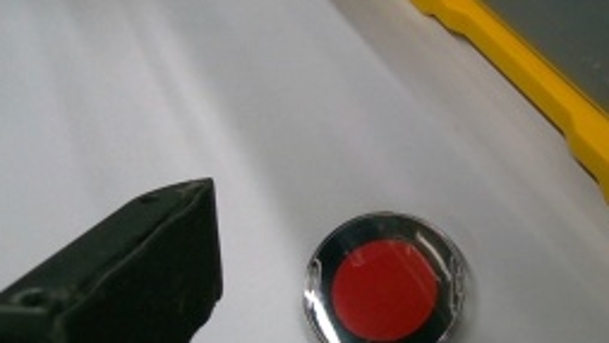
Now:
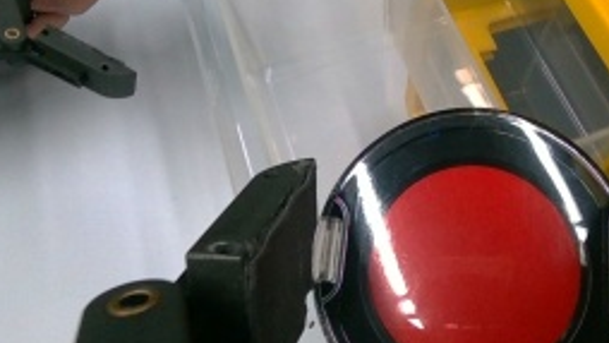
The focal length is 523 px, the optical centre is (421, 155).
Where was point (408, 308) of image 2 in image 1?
out of view
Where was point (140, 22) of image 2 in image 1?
out of view
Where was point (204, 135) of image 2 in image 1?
out of view
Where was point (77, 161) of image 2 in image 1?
out of view
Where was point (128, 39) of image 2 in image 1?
out of view
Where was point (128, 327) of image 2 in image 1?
on the gripper
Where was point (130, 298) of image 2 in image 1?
on the gripper
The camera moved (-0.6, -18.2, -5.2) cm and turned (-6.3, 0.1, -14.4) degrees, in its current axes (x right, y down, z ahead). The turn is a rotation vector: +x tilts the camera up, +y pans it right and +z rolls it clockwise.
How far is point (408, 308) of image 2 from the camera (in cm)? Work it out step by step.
Match in image 1: out of view, so can't triangulate
Depth by eye ≈ 8.2 cm
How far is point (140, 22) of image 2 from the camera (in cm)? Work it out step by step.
Match in image 1: out of view, so can't triangulate
Depth by eye ≈ 39.3 cm
